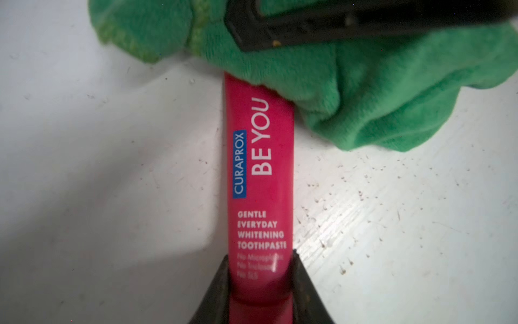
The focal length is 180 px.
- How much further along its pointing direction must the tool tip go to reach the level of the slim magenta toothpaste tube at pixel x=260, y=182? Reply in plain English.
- The axial distance from the jaws to the slim magenta toothpaste tube at pixel x=260, y=182 is 9mm.
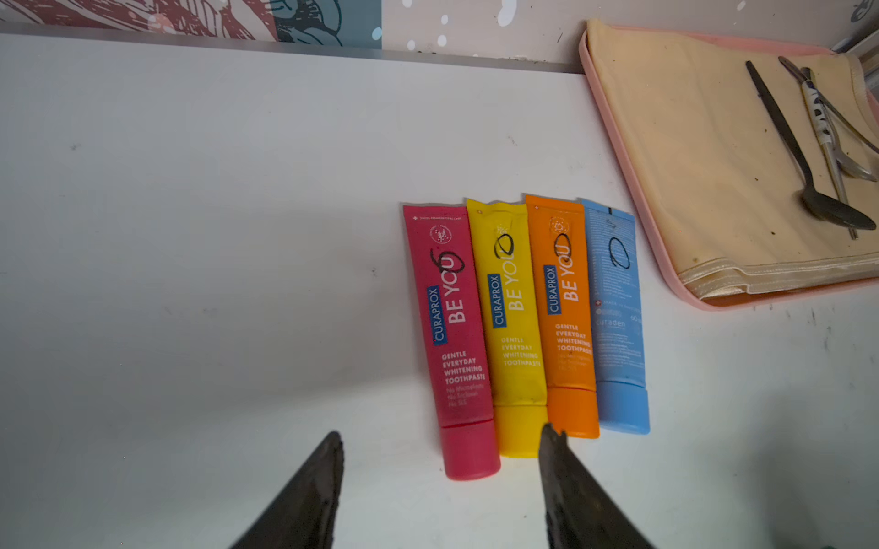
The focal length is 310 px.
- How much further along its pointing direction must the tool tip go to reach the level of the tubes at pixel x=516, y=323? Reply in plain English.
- The axial distance from the jaws to the tubes at pixel x=516, y=323 is 81mm.
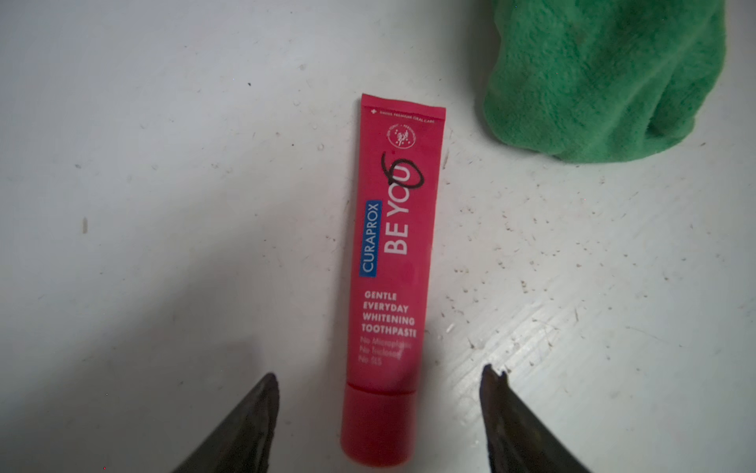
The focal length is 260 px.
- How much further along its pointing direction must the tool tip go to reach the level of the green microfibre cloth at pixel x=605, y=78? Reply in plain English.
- The axial distance from the jaws to the green microfibre cloth at pixel x=605, y=78 is 49mm.
